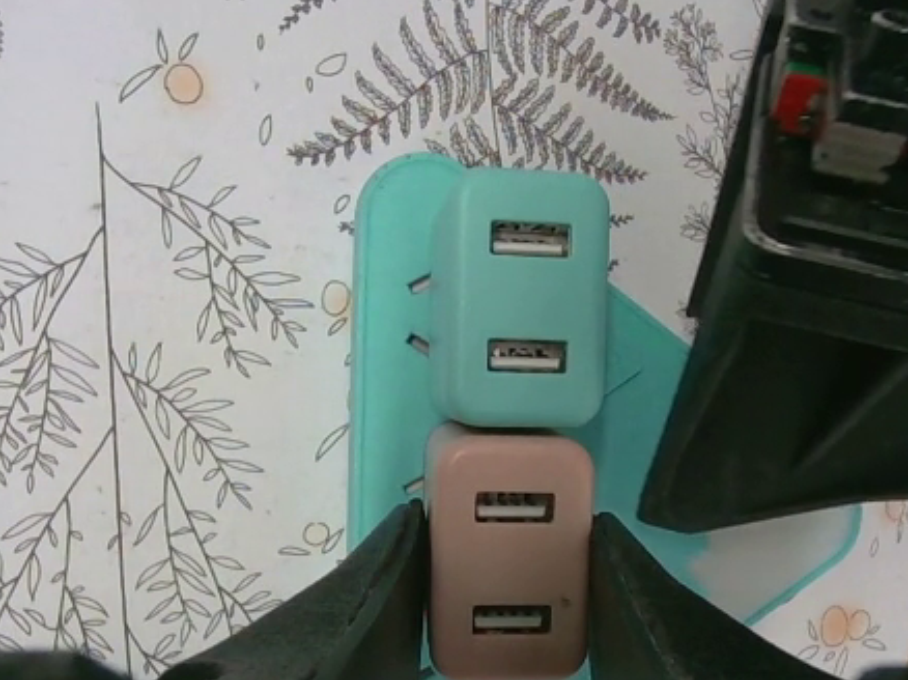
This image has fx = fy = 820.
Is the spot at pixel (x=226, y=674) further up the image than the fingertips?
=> No.
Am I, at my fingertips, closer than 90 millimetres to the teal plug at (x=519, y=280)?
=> Yes.
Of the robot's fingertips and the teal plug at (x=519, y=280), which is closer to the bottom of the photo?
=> The robot's fingertips.
